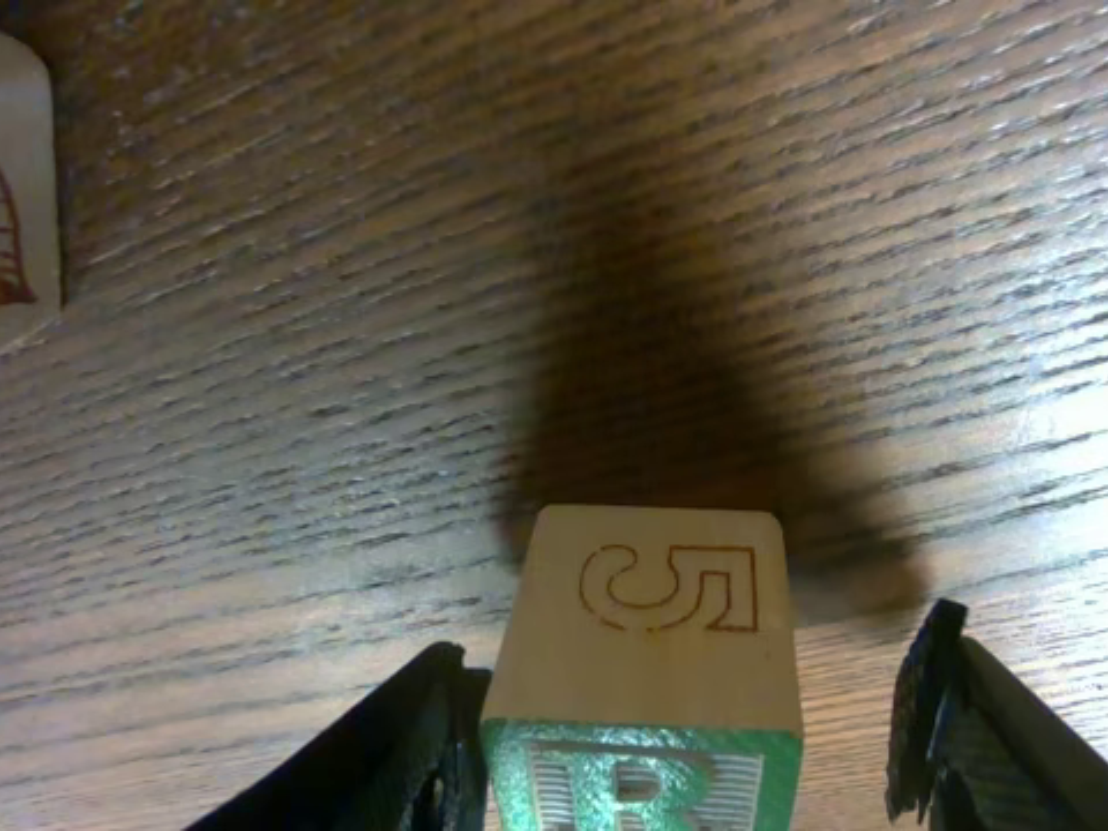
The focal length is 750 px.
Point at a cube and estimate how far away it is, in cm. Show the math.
Pixel: (642, 719)
Opposite edges: (497, 668), (795, 668)
Size in pixels = 795 - 497 = 298 px
Physical size ≈ 2.9 cm
Distance = focal length * physical size / size in pixels = 750 * 2.9 / 298 = 7.3 cm
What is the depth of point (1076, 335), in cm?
7.9
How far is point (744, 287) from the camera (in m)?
0.079
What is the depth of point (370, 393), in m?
0.089
